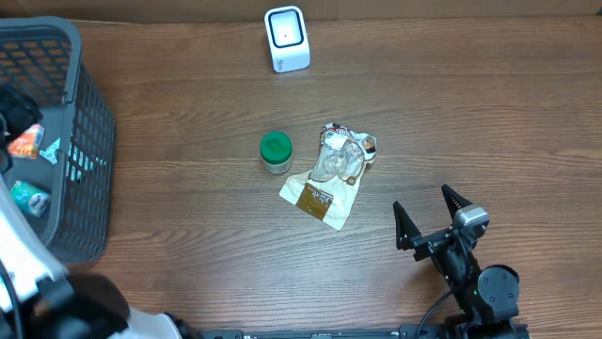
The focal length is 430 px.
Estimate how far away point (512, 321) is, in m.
0.65
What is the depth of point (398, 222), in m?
0.73
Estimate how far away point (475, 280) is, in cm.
60.2
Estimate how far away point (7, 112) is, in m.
0.59
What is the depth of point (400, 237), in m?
0.73
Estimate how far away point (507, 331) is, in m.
0.63
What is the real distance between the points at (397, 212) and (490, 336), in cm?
23.0
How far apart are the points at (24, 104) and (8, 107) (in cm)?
2.5
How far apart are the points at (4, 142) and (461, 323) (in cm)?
70.9
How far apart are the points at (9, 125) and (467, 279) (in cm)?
68.6
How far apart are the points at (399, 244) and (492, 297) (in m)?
0.17
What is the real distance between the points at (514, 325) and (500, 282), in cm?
10.5
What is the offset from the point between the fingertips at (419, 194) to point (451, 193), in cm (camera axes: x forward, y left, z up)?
-0.8, -5.3, 0.2
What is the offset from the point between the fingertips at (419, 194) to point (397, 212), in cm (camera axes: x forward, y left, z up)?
-1.5, 4.3, -2.9
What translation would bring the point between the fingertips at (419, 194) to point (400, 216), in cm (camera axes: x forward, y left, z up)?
-2.8, 4.1, -3.4
